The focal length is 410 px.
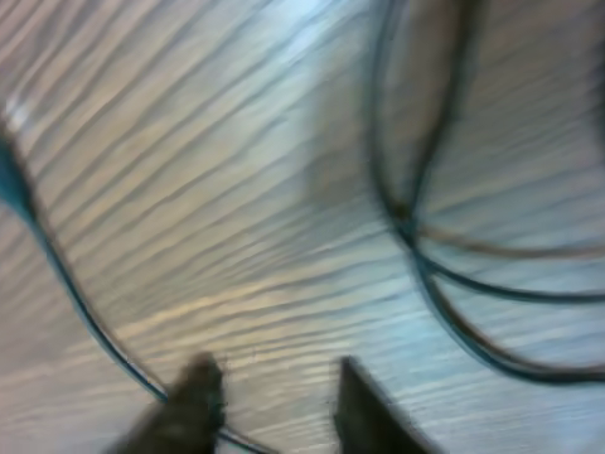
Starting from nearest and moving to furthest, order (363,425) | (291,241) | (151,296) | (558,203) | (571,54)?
(363,425) → (571,54) → (558,203) → (291,241) → (151,296)

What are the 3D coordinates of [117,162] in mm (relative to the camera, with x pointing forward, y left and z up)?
(157, 72, 25)

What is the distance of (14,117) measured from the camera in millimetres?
157

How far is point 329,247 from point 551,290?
0.079 metres

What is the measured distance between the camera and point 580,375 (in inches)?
6.34

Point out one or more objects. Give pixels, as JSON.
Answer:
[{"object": "plug cord", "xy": [76, 296]}]

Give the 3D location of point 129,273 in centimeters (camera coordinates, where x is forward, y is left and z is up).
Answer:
(18.6, 8.0, -2.1)

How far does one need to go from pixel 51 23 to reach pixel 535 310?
19.8 cm

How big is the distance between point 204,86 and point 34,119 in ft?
0.248

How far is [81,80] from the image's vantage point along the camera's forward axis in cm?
14.3

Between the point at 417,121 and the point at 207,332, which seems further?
the point at 207,332

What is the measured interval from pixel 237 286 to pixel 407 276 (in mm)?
71

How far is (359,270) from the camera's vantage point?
15.8 centimetres

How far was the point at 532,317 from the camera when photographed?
0.152 meters

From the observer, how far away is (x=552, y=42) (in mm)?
109

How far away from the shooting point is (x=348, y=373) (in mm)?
83

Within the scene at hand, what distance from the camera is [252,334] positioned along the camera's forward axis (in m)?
0.189

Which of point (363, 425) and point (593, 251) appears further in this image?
point (593, 251)
